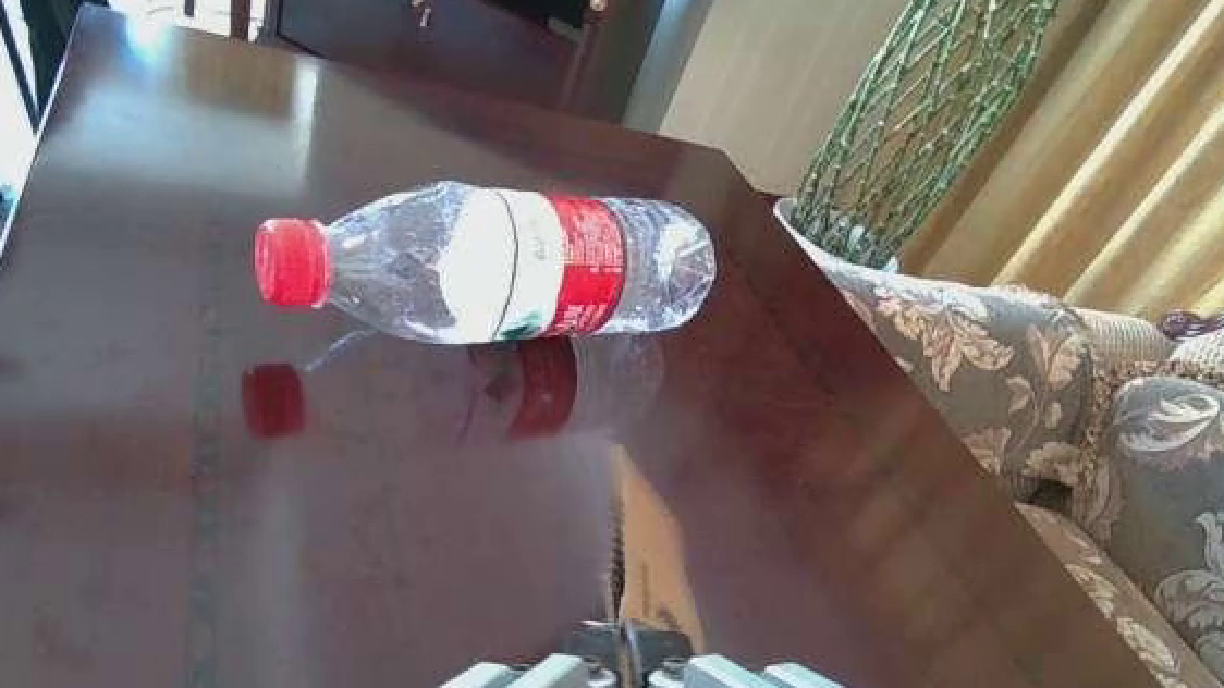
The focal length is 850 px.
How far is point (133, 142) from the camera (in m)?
0.415
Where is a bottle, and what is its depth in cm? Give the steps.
Position in the image: (486, 264)
Opposite edges: (485, 188), (485, 342)
Apparent size = 342 - 188 = 154 px
Physical size ≈ 6.2 cm
Distance = focal length * physical size / apparent size = 850 * 6.2 / 154 = 34.2 cm
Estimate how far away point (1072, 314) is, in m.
1.331
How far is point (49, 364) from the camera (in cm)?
29.2
